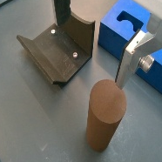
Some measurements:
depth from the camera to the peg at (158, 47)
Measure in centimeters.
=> Roughly 8.7 cm
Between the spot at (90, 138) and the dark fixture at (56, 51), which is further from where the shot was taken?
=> The dark fixture at (56, 51)
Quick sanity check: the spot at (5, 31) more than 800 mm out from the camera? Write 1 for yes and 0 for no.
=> 0
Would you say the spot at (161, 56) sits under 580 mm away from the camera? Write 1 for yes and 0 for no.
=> 1
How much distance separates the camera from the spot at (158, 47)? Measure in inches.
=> Roughly 3.4 in
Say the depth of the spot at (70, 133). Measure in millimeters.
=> Roughly 232 mm
